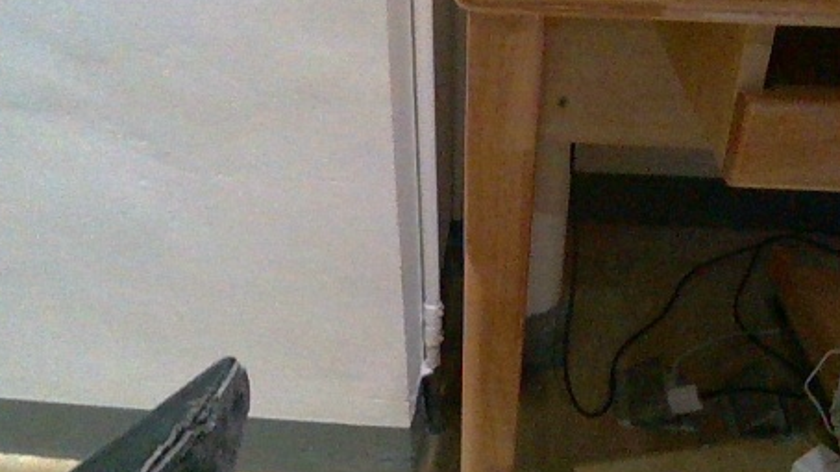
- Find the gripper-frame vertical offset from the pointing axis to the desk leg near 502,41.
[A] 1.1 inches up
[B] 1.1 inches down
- B
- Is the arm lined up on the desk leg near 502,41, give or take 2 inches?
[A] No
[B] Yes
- B
